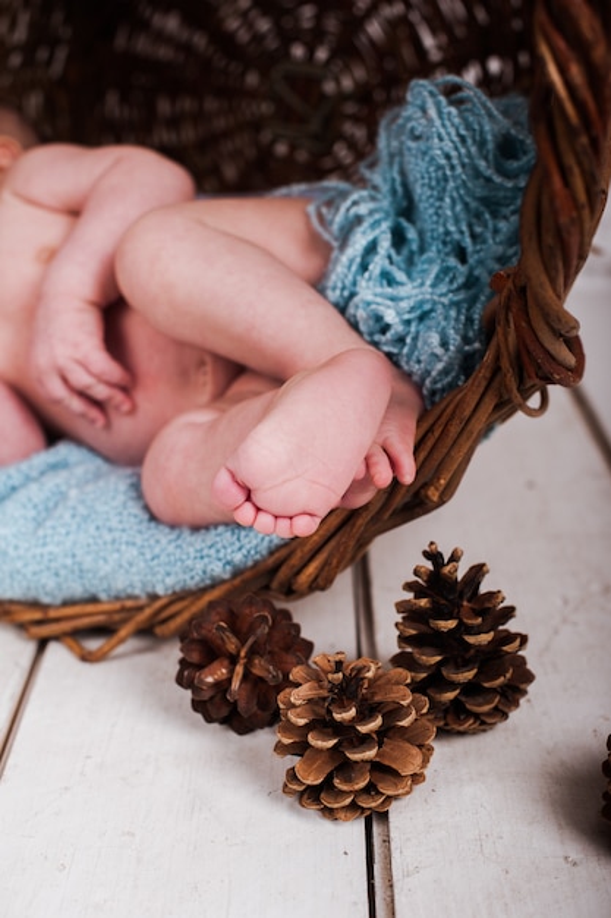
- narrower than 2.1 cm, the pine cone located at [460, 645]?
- Nope
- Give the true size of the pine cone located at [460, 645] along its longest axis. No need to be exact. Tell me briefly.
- It comes to about 7 cm.
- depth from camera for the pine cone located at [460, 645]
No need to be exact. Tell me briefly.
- Approximately 60 cm.
